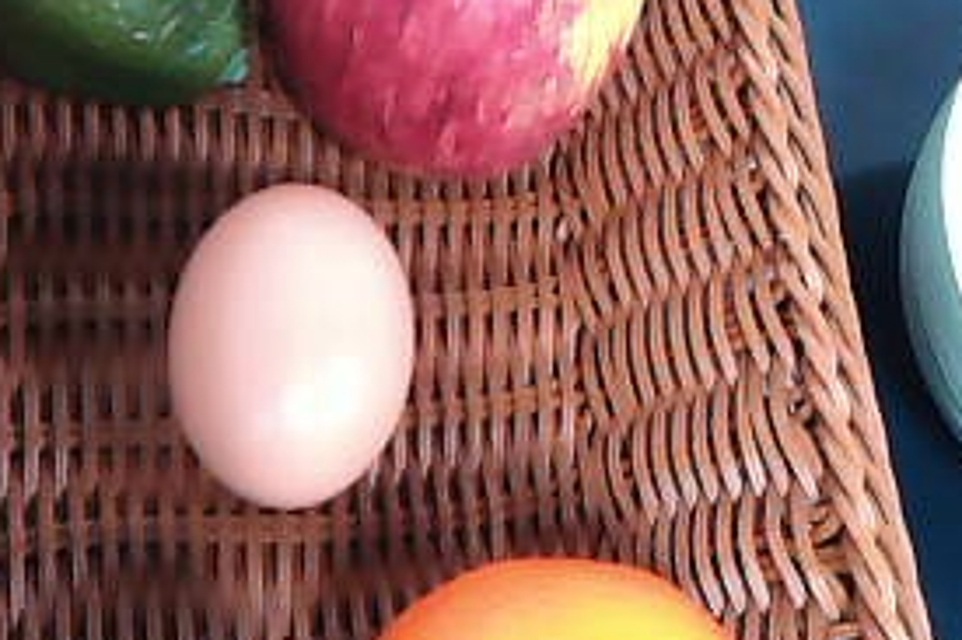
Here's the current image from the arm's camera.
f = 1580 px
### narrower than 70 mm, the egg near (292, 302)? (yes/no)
yes

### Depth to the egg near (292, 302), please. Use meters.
0.273 m

